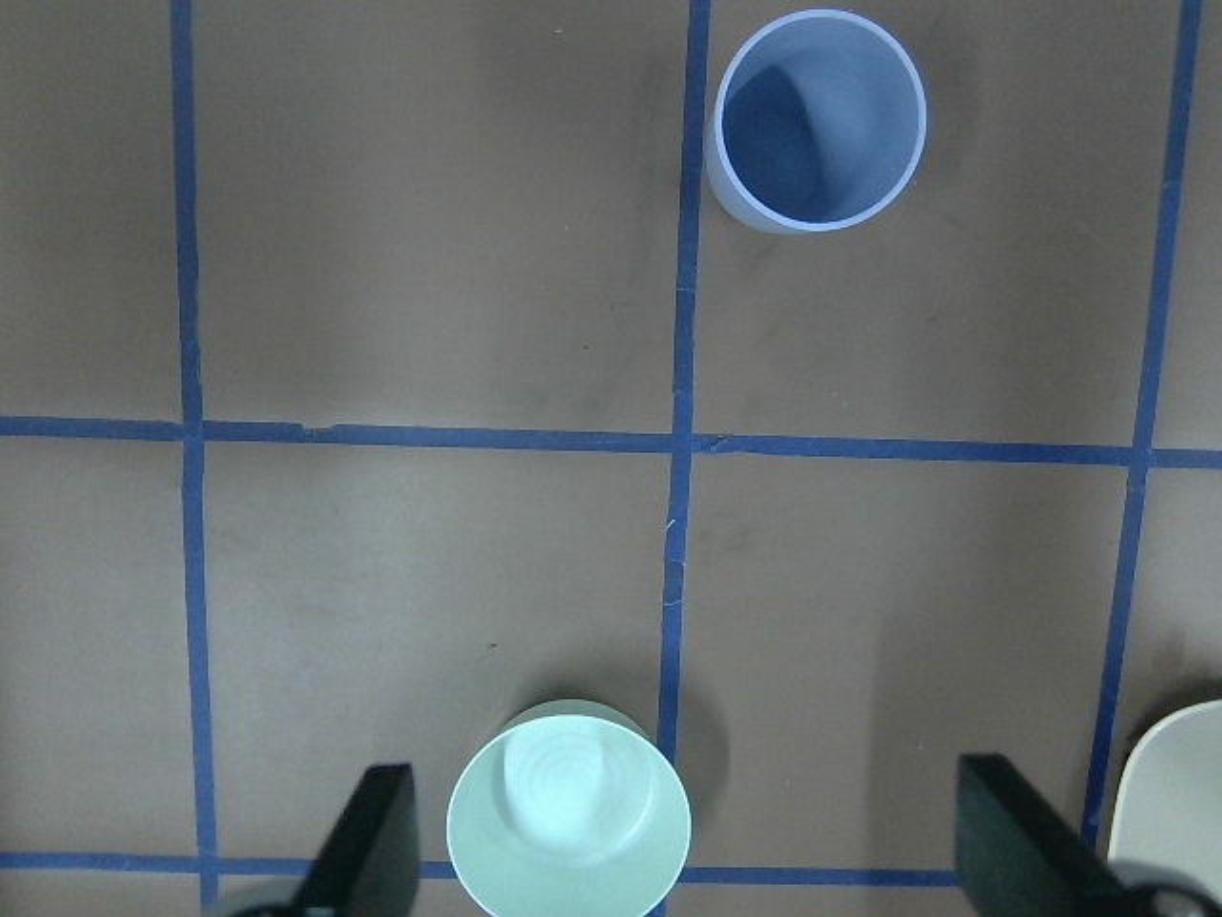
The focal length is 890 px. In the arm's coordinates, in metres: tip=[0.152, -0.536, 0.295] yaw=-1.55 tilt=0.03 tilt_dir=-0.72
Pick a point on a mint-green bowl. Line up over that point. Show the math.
Mint-green bowl: at (568, 837)
Where the gripper would land: (627, 521)
Gap right in the image ≈ -0.037 m
Gap up in the image ≈ -0.173 m
Image right, in the arm's axes = (cos(yaw), sin(yaw)) = (cos(-1.55), sin(-1.55)) = (0.021, -1.000)
Image up, in the arm's axes = (-sin(yaw), cos(yaw)) = (1.000, 0.021)
Move = gap right × image right + gap up × image up = -0.037 × (0.021, -1.000) + (-0.173) × (1.000, 0.021) = (-0.174, 0.033) m
Target = tip + move = (0.152, -0.536) + (-0.174, 0.033) = (-0.022, -0.503) m
Distance to move = √((-0.174)² + 0.033²) = 0.177 m
Lined up already (within 0.02 m)? 0.177 ≥ 0.02, so no
